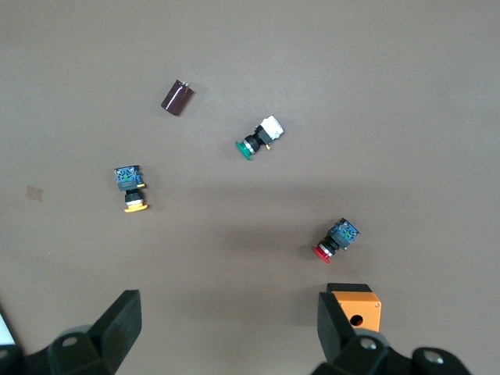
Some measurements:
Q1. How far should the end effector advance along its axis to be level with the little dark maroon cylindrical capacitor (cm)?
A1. 34.9

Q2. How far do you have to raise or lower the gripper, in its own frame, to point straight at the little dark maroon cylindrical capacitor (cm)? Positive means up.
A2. 15.9

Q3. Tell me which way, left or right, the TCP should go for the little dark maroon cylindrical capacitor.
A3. left

